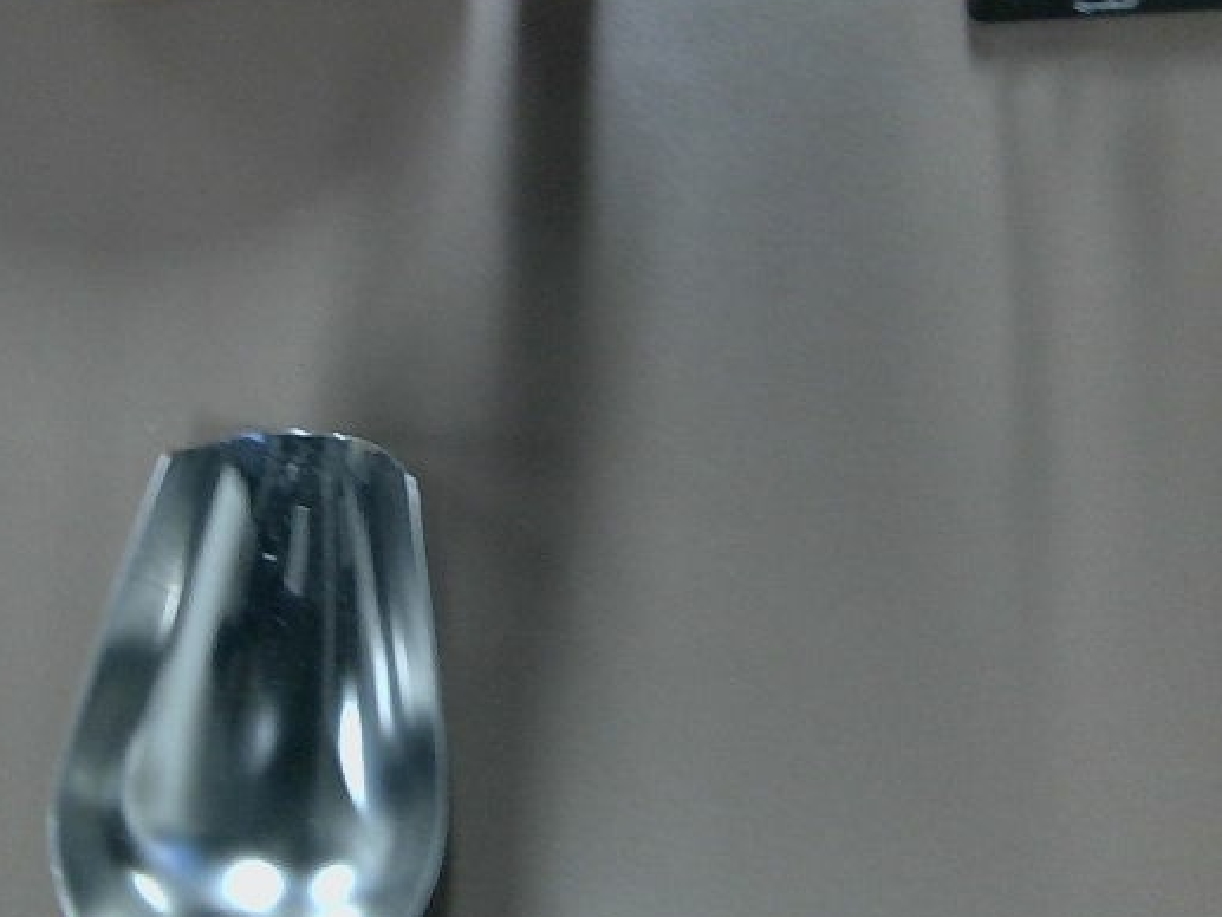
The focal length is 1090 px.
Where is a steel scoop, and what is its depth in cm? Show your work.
Position in the image: (247, 814)
Edge pixels: (74, 729), (443, 729)
Apparent size = 443 - 74 = 369 px
Actual size: about 10.1 cm
Depth = focal length * actual size / apparent size = 1090 * 10.1 / 369 = 29.8 cm
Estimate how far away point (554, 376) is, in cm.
31.8
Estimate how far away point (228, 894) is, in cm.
28.6
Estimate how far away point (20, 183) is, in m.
0.337
